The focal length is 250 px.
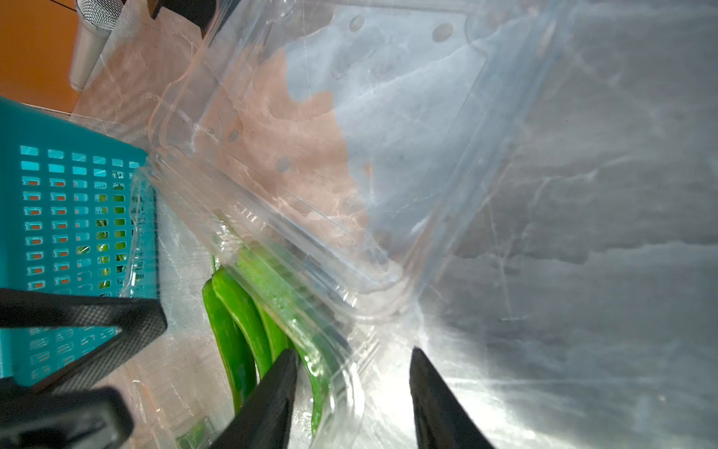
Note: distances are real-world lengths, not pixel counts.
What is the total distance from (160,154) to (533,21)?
0.320m

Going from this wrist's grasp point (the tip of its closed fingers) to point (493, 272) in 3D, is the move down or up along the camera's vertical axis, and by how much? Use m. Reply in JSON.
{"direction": "up", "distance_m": 0.031}

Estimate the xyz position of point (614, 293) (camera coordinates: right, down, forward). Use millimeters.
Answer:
(83, 22, 80)

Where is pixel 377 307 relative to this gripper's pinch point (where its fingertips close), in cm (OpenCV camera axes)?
(1.2, -0.9, 3.2)

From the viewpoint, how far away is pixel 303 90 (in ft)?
0.497

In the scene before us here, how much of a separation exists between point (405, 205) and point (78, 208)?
11.12 inches

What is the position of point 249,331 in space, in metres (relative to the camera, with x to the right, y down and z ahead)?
(-0.061, 0.062, 0.150)

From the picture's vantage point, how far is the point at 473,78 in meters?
0.100

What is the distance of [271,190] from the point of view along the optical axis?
0.171 metres

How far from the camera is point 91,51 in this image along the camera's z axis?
14.94 inches

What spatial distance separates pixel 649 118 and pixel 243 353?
20.8 centimetres

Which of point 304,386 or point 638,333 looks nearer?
point 638,333

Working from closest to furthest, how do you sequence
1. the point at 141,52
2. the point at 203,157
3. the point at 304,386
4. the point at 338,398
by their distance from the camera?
the point at 338,398 < the point at 304,386 < the point at 203,157 < the point at 141,52

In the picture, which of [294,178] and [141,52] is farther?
[141,52]

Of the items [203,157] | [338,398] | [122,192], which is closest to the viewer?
[338,398]

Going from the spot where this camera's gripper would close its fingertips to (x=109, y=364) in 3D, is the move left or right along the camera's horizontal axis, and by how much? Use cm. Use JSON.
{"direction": "left", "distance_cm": 11.0}

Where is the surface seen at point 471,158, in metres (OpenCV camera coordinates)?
(0.048, -0.023, 0.101)

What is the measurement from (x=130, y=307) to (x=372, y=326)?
0.372 feet

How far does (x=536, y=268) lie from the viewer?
9.1cm

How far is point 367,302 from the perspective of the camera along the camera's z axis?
0.131m

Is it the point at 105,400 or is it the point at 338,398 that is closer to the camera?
the point at 105,400

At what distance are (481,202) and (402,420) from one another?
0.103 meters

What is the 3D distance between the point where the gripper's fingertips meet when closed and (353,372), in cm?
4.7

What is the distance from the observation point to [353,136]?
13.2 centimetres

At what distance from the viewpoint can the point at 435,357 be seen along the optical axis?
0.368 feet

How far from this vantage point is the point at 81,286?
220 mm

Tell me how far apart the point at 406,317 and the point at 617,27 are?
4.75 inches
